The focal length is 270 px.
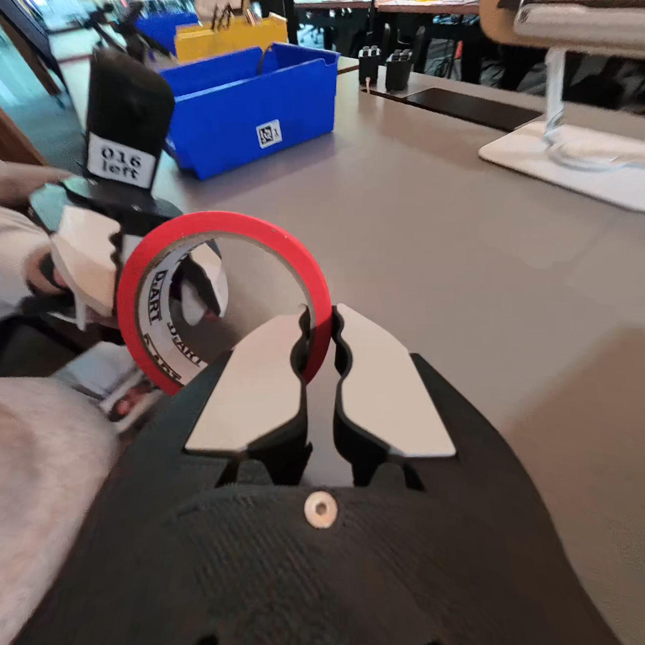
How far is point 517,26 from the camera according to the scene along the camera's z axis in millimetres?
287

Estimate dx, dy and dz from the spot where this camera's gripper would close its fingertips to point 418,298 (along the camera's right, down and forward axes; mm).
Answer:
(89, -15, 104)

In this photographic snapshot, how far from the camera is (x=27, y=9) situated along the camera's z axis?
1.543 metres

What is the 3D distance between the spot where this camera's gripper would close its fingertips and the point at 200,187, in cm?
38.6

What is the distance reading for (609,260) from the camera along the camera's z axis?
0.256 meters

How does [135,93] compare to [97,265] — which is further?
[135,93]

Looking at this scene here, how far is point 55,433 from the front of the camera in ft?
0.752

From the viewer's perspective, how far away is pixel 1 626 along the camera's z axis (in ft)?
0.447

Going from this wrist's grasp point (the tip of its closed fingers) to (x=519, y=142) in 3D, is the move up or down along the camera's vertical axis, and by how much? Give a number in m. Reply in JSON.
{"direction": "up", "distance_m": 0.262}

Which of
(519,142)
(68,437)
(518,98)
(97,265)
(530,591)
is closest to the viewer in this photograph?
(530,591)

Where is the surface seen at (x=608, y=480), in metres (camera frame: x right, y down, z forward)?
(0.164, 0.091, 0.155)

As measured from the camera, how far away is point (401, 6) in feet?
5.178

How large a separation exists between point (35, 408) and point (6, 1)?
100.10 inches

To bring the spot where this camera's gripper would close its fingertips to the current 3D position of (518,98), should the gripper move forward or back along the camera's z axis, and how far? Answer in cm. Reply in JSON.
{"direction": "forward", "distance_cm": 38.0}

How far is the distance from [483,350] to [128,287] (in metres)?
0.234

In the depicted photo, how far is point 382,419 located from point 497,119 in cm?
62.5

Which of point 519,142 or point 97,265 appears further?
point 519,142

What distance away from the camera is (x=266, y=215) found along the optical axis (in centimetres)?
35.4

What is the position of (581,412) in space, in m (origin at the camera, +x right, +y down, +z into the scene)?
(0.171, 0.059, 0.178)

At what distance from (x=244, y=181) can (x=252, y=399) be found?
16.74 inches

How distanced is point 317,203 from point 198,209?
0.555 feet

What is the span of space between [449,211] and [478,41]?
6.229ft

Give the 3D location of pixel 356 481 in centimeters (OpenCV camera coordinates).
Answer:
(2.1, 9.8, 16.6)

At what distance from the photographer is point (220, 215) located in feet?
0.362

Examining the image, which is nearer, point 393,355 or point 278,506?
point 278,506

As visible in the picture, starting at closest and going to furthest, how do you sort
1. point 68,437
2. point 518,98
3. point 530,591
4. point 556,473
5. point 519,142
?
point 530,591
point 556,473
point 68,437
point 519,142
point 518,98

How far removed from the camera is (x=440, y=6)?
1.429m
